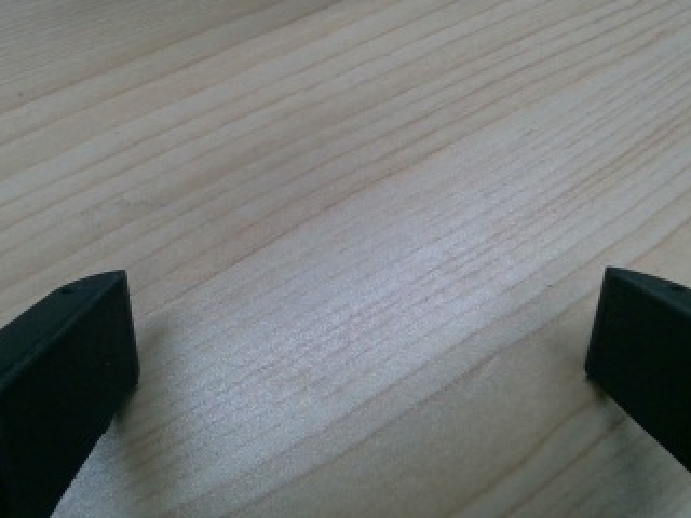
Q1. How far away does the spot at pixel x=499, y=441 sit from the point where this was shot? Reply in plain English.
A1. The scene depth at the spot at pixel x=499, y=441 is 0.107 m.

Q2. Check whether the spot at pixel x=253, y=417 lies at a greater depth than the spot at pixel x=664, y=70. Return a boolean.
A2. False

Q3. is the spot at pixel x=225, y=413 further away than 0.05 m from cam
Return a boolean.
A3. True

